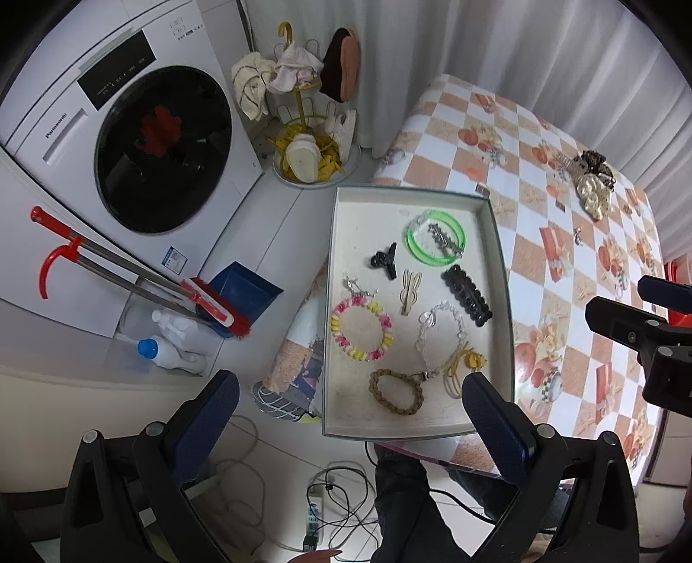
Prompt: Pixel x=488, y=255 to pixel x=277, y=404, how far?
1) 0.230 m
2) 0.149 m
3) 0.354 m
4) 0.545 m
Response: 3

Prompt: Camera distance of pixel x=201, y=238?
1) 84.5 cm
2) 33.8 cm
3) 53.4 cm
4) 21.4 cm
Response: 1

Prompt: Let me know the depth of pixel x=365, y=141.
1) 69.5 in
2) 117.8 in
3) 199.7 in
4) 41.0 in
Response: 4

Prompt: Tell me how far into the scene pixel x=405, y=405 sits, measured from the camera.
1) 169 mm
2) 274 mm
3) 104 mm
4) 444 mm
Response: 2

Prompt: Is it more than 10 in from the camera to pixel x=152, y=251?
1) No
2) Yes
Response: 2

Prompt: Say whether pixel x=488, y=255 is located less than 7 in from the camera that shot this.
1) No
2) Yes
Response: 1

